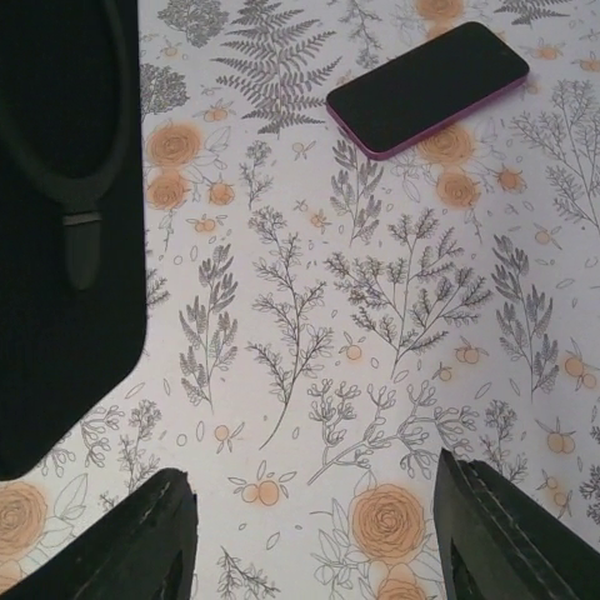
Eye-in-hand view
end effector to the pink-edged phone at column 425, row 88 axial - 359 mm
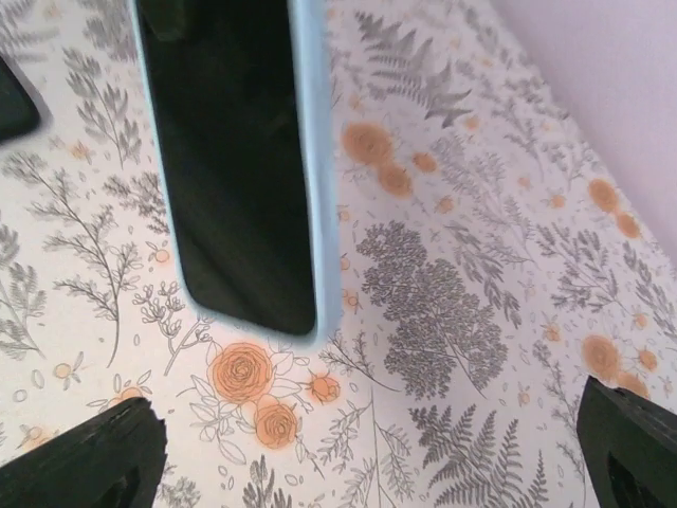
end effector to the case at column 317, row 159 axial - 58 mm
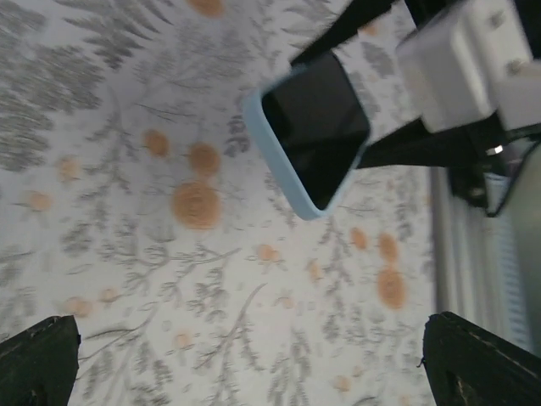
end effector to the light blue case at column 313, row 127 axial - 143 mm
